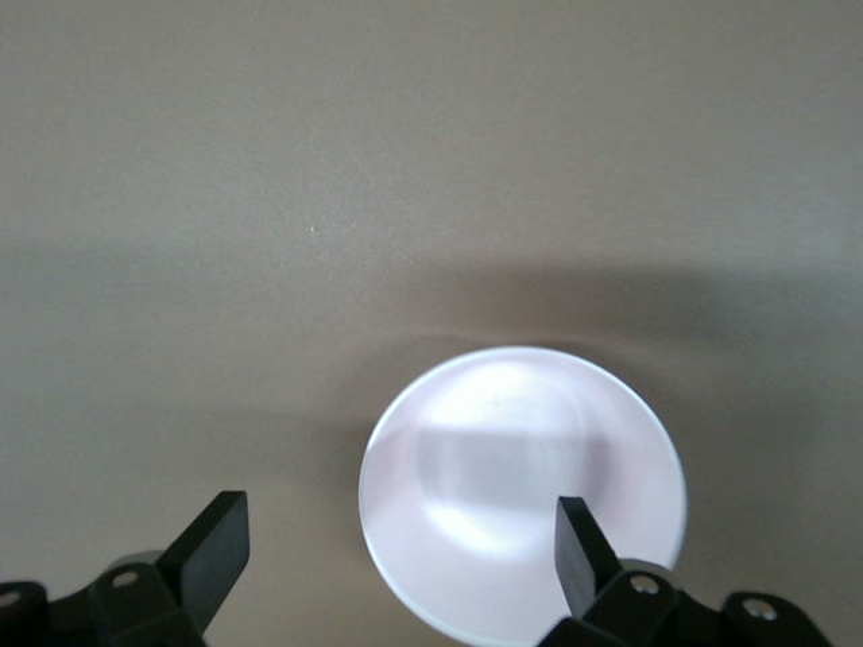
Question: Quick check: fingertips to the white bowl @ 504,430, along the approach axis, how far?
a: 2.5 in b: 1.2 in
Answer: a

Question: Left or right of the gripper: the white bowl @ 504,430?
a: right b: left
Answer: a

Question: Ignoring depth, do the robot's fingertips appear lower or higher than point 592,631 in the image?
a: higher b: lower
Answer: a

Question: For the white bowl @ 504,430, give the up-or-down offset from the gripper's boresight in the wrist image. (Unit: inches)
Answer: Up: 0.5 in.

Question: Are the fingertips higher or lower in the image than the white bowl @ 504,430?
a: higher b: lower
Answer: b

